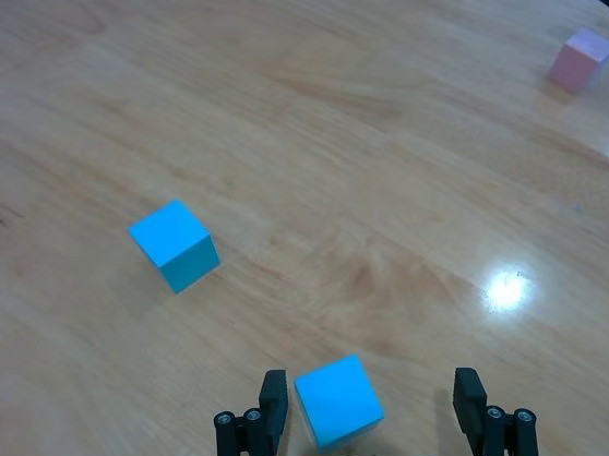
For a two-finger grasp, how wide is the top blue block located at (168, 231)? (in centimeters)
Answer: 3.1 cm
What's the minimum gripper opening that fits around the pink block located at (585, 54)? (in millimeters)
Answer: 32 mm
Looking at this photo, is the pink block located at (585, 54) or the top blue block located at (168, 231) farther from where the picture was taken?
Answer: the pink block
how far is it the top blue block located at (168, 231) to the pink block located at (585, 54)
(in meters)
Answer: 0.317 m
